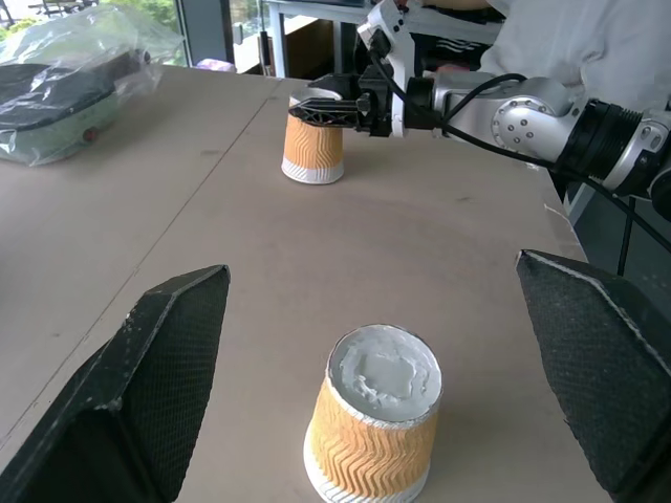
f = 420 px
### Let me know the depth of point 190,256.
36.0 cm.

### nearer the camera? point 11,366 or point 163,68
Point 11,366.

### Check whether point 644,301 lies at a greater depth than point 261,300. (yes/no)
No.

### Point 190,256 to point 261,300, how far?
8.4 cm.

